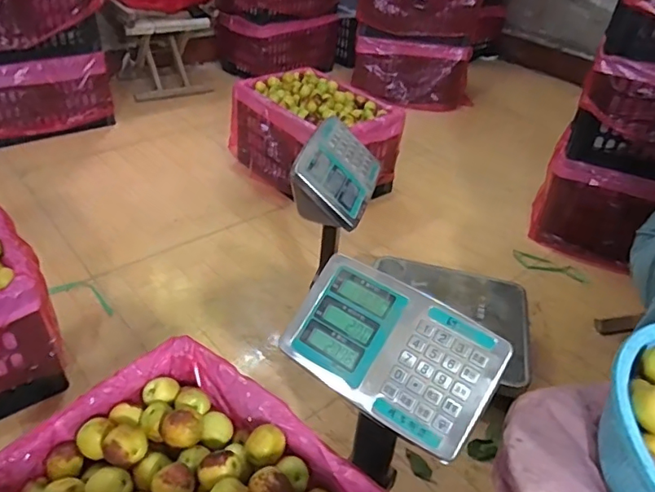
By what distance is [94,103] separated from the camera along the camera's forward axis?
1845 mm

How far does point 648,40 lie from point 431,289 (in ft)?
2.444

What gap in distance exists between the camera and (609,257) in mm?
1369

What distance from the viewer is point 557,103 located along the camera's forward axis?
233.9 cm

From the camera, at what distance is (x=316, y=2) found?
90.83 inches

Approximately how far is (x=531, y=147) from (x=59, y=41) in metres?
1.662

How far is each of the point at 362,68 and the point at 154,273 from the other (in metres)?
1.420

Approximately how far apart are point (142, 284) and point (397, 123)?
2.699ft

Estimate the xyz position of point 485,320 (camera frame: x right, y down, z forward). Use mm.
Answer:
(331, 156, 1092)

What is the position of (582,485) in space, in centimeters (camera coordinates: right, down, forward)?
(22.5, 21.1, 46.0)

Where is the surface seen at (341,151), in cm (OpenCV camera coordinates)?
(2.6, -17.5, 96.5)

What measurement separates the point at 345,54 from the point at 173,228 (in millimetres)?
1579

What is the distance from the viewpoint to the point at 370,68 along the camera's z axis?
2231 mm

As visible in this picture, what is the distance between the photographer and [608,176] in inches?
51.48

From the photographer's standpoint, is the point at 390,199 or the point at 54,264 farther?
the point at 390,199

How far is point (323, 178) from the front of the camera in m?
0.879

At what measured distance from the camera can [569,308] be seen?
1250mm

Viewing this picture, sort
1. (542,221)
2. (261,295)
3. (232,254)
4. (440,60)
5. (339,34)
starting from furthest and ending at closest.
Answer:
(339,34), (440,60), (542,221), (232,254), (261,295)

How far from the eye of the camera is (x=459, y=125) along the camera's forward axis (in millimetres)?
2088

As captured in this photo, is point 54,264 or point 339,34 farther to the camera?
point 339,34

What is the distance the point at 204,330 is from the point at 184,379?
1.634ft

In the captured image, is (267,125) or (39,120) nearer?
(267,125)

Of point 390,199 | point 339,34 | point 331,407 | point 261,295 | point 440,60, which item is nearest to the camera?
point 331,407
